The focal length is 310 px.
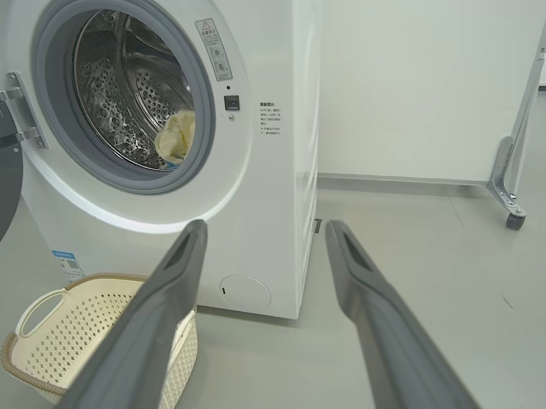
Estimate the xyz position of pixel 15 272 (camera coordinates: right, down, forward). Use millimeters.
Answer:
(-739, 195, 799)

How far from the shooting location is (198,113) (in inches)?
17.79

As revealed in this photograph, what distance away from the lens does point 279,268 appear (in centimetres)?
55.3

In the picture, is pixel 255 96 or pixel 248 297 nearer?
pixel 255 96

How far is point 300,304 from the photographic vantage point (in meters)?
0.641

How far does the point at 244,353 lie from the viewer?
0.587 metres

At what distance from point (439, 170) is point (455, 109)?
19.6cm

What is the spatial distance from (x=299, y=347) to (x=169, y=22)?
0.594m

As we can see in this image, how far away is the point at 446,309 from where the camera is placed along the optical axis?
665 millimetres

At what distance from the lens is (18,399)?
48.8 centimetres

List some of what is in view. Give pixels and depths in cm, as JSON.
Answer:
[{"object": "wheeled frame leg", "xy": [507, 195], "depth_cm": 98.2}]

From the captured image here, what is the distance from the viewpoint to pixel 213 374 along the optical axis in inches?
21.52

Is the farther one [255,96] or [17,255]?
[17,255]

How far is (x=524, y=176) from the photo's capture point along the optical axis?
122.3cm

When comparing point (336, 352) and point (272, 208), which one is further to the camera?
point (336, 352)

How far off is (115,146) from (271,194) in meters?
0.388

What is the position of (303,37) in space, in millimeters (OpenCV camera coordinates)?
(41, -225, 426)

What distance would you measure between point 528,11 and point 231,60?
904 millimetres
